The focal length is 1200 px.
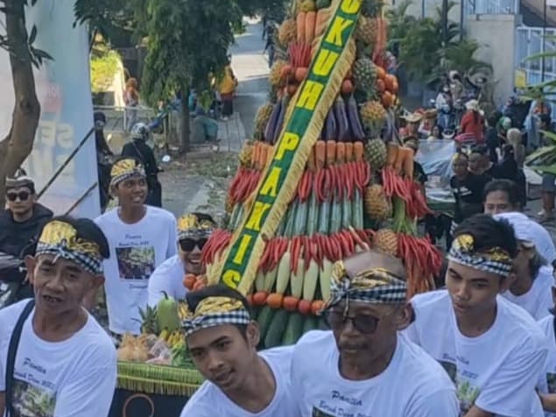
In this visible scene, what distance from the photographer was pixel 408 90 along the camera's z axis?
34.3 m

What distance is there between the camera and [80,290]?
3947 mm

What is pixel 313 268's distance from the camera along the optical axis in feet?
19.1

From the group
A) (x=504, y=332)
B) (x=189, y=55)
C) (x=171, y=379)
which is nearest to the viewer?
(x=504, y=332)

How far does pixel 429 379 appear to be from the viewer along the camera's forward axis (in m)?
3.33

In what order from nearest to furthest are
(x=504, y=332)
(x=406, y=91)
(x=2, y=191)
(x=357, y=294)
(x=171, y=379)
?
1. (x=357, y=294)
2. (x=504, y=332)
3. (x=171, y=379)
4. (x=2, y=191)
5. (x=406, y=91)

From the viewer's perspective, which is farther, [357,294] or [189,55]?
[189,55]

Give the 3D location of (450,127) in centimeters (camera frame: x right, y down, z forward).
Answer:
(341, -160, 2389)

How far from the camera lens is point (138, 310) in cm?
712

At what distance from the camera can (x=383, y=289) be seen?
10.9 ft

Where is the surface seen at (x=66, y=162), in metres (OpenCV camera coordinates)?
(-1.89, -0.41, 10.74)

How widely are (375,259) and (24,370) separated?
1302 mm

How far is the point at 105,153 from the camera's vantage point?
45.3 feet

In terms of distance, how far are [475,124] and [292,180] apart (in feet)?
44.3

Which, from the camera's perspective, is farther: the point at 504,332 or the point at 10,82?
the point at 10,82

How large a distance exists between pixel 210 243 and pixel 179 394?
3.30ft

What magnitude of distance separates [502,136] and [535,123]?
7.23 ft

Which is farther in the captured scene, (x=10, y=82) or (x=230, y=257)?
(x=10, y=82)

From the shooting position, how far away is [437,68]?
1198 inches

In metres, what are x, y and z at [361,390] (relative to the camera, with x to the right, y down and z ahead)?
(0.23, 0.51, 3.39)

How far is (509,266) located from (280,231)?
6.56 ft

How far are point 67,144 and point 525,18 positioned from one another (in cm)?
2180

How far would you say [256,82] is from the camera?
3850 cm
